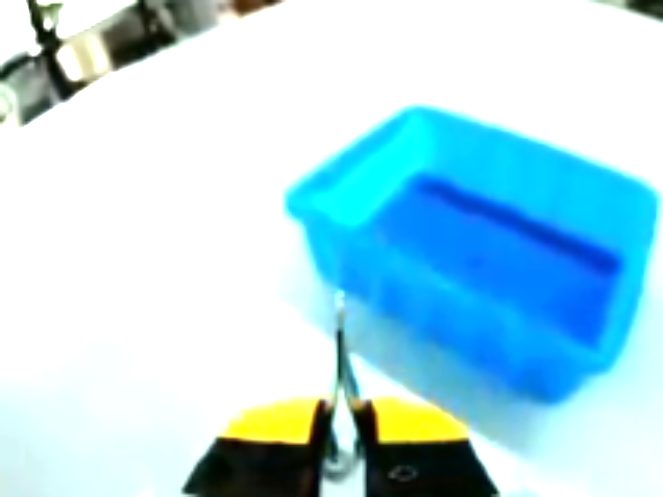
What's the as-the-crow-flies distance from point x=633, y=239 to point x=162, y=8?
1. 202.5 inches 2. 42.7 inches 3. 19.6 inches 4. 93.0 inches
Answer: 4
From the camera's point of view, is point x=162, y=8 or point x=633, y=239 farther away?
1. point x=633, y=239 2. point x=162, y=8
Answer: 2
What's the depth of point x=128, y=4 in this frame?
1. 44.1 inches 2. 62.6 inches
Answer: 2
